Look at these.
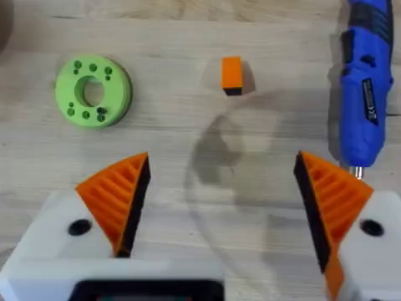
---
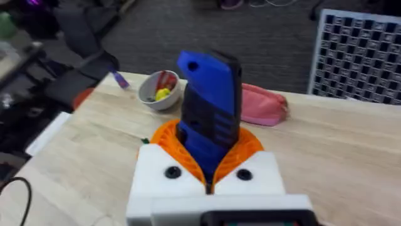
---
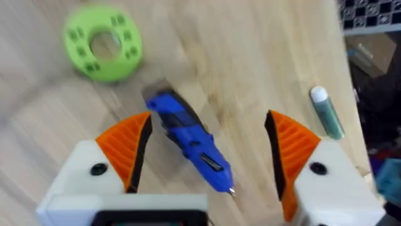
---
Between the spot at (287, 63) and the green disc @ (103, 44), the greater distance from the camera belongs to the spot at (287, 63).
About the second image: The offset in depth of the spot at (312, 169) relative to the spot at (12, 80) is -117.8 centimeters.
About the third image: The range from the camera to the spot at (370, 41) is 135.9 centimeters.
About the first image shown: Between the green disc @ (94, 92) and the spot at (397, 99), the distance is 37.2 centimeters.
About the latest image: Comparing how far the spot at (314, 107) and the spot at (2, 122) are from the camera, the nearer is the spot at (2, 122).
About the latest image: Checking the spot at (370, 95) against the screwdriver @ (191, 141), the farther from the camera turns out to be the spot at (370, 95).
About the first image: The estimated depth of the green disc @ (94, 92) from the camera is 39.5 centimeters.
